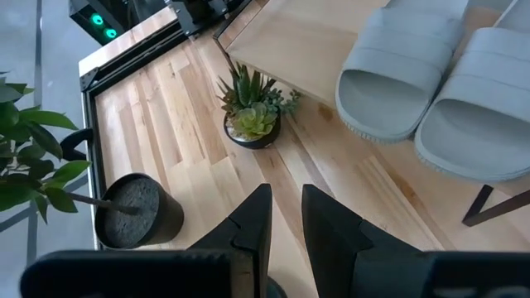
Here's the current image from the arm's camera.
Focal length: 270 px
**Approach-axis distance from fingertips to the grey slide located at (394, 66), please. (in inches)**
6.9 inches

**To line the hand up with the grey slide located at (394, 66), how far left or right, and how far up or down in inches?**
4.5 inches right; 1.8 inches up

